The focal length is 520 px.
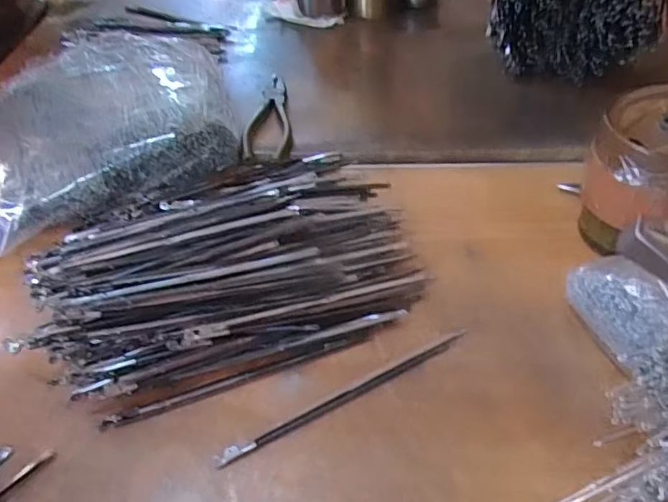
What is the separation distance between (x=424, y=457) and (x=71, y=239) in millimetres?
291

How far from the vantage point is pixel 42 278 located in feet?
1.165

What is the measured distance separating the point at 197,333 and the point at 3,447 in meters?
0.142

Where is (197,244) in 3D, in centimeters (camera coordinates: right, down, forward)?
(-9.8, -0.5, 37.0)

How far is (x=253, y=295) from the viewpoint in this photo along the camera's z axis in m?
0.361

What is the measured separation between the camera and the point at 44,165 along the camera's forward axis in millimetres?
448

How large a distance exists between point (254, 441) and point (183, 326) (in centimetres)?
8.7

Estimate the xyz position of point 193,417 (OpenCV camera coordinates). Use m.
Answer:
(-0.092, 0.110, 0.340)

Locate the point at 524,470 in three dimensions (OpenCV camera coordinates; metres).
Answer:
(0.111, 0.128, 0.301)

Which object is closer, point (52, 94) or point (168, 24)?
point (52, 94)

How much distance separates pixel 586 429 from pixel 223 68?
0.539 m

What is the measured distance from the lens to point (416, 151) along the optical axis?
513 millimetres

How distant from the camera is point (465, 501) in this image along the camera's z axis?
29.3 centimetres

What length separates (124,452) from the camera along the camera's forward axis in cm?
33.0

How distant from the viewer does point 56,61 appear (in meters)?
0.543

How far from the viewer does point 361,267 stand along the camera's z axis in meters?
0.387

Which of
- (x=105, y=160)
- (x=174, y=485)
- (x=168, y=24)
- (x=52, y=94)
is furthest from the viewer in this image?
(x=168, y=24)

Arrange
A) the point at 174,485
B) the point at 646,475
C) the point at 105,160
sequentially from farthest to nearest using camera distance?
the point at 105,160 > the point at 174,485 > the point at 646,475

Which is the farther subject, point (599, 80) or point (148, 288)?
point (599, 80)

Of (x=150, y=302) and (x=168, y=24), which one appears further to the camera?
(x=168, y=24)

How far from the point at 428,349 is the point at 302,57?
17.59 inches

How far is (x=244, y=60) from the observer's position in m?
0.656

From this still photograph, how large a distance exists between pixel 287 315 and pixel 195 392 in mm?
81
